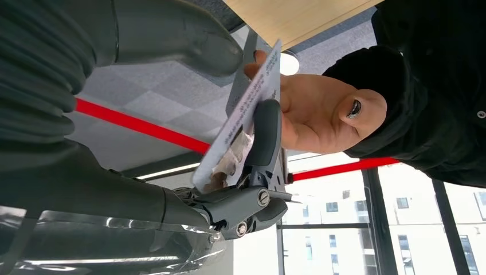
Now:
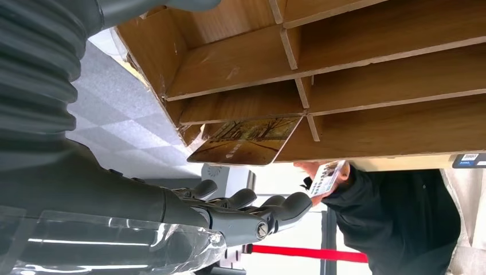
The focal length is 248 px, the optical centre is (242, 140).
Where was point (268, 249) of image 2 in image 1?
[309, 174]
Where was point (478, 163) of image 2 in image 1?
out of view
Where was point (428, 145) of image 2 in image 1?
out of view
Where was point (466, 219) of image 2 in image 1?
out of view
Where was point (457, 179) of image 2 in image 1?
out of view
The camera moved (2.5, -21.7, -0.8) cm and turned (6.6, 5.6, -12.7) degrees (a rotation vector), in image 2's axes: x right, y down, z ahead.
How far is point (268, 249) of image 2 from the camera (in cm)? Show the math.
In image 1: (309, 174)
Lens distortion: small
Without the rotation = (309, 174) rotated by (-6.6, -5.6, 12.7) degrees = (273, 214)
Disparity in y = 214 - 249 = -35 px
Pixels from centre = 214 - 140 = 74 px
Depth = (focal length * move down - pixels from centre * move ahead) / disparity = (248 * (-21.7) - 74 * (-0.8)) / (-35) = (-5381.6 - (-59.2)) / (-35) = -5322.4 / (-35) = 152.1 cm
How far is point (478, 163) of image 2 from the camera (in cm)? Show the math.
In image 1: out of view, so can't triangulate
Depth: about 39.4 cm
